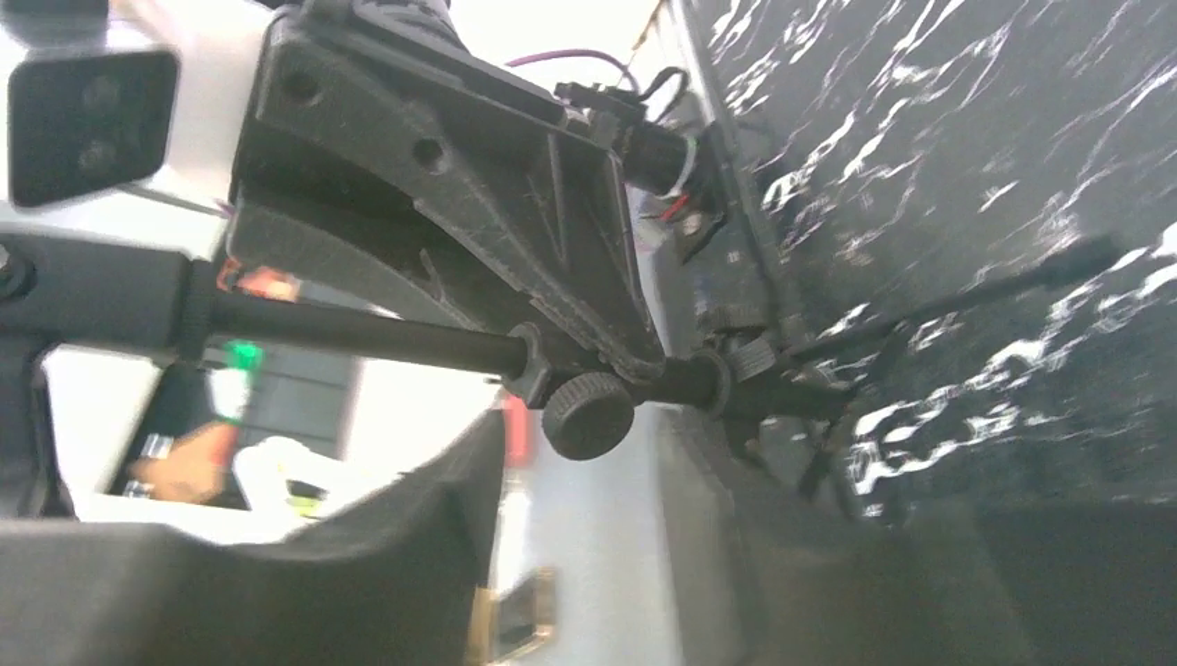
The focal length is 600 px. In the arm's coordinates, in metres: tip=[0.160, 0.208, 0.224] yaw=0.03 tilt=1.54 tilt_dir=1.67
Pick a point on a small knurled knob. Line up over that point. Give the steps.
Small knurled knob: pixel (590, 405)
Going straight down, the gripper lands at: (581, 416)
Gap right in the image ≈ 0.008 m
Gap up in the image ≈ -0.001 m
Image right, in the arm's axes = (cos(yaw), sin(yaw)) = (cos(0.03), sin(0.03)) = (1.000, 0.030)
Image up, in the arm's axes = (-sin(yaw), cos(yaw)) = (-0.030, 1.000)
Move = gap right * image right + gap up * image up = 0.008 * (1.000, 0.030) + (-0.001) * (-0.030, 1.000) = (0.008, -0.001) m
Target = tip + move = (0.160, 0.208) + (0.008, -0.001) = (0.168, 0.207) m
Length of the move = sqrt(0.008^2 + (-0.001)^2) = 0.008 m
Lined up already (within 0.02 m)? 0.008 < 0.02, so yes
